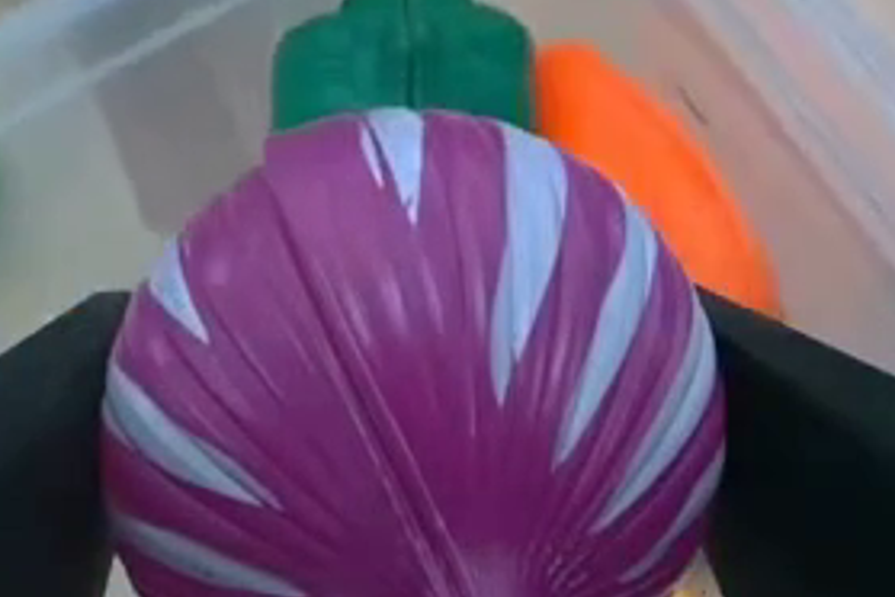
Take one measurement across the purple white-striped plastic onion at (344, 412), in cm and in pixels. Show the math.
Real size ≈ 4.7 cm
Edges: (108, 407), (720, 420)
Size in pixels = √((720 − 108)² + (420 − 407)²) = 612 px
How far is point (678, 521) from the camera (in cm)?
7.7
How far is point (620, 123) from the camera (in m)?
0.184
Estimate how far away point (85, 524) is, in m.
0.086
